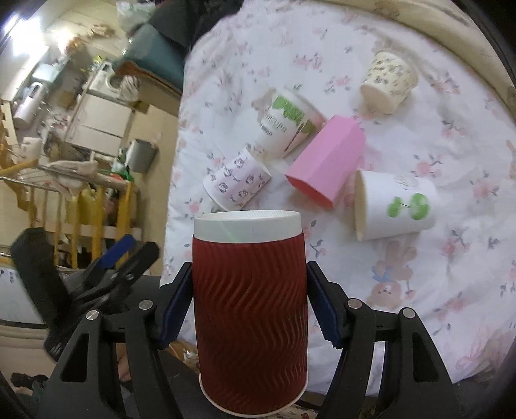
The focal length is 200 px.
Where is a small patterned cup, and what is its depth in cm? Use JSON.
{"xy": [232, 187], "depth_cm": 23.9}
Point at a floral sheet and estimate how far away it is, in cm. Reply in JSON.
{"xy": [219, 106], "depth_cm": 35.3}
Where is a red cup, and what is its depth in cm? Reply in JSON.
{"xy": [250, 288], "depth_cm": 8.2}
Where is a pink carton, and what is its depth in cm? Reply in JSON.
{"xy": [319, 172], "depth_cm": 18.0}
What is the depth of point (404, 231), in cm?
14.3
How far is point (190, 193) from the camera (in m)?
0.346
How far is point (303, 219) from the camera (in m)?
0.242
